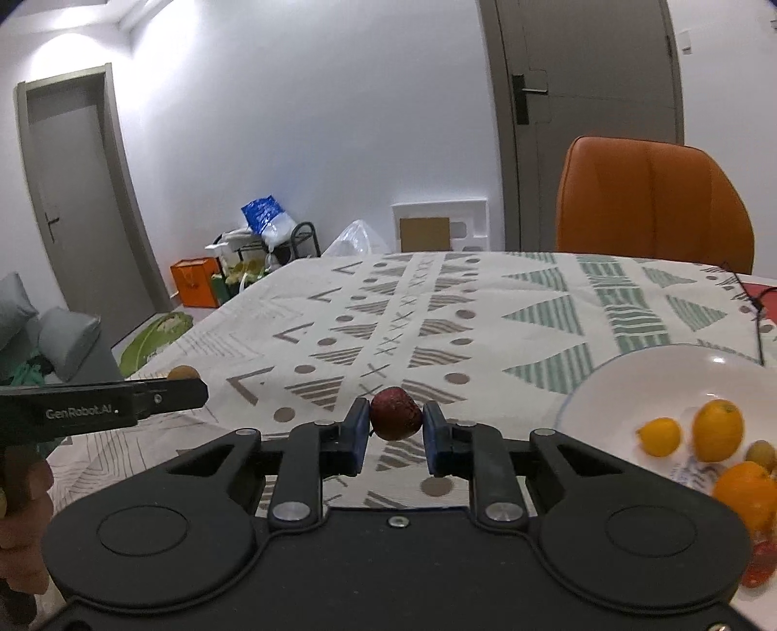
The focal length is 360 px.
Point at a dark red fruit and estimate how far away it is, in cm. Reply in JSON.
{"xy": [395, 415], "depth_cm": 12.1}
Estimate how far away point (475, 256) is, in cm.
47.0
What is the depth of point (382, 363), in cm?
28.7
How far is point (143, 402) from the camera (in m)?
0.132
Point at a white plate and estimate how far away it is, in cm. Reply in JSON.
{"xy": [640, 386], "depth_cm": 18.9}
